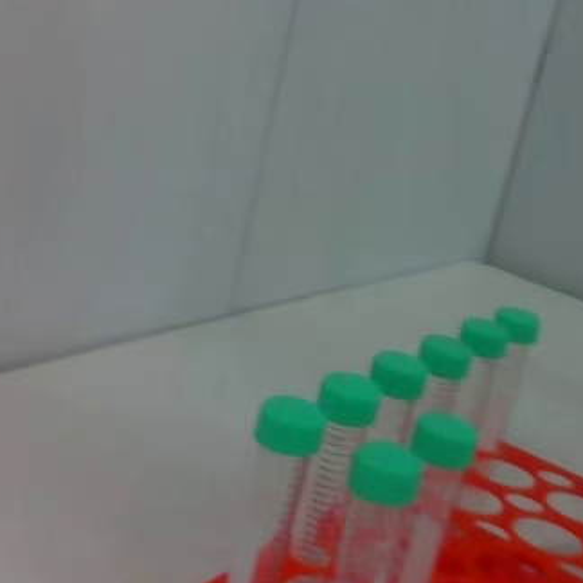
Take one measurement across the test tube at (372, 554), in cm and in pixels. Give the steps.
True span ≈ 1.7 cm
Endpoints: (340, 547), (395, 559)
Span in pixels = √((395 − 340)² + (559 − 547)²) = 56 px
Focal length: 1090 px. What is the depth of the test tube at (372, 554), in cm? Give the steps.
Depth = focal length × true span / span in pixels = 1090 × 1.7 / 56 = 33.1 cm
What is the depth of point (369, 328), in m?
0.78
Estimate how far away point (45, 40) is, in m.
0.54
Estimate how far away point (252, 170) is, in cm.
71.0
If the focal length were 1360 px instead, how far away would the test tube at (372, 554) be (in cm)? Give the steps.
Depth = focal length × true span / span in pixels = 1360 × 1.7 / 56 = 41.3 cm
